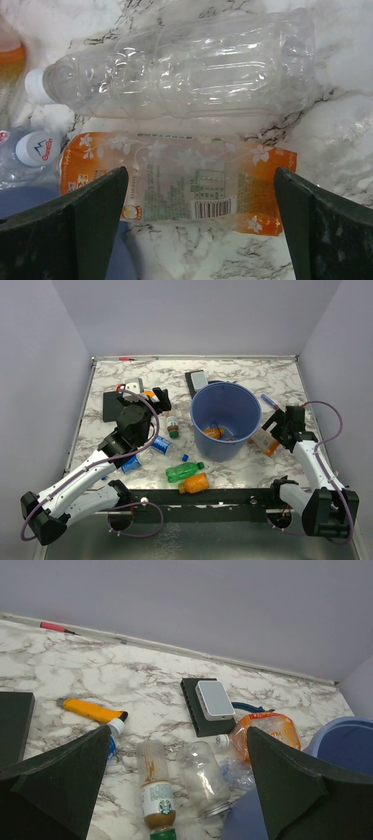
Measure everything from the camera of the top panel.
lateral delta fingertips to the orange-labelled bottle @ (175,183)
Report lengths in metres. Left by 0.018 m.
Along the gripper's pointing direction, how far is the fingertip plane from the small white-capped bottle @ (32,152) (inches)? About 2.1 in.
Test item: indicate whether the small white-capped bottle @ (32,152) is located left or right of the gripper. Left.
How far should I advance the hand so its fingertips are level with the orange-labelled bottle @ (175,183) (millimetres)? About 10 mm.
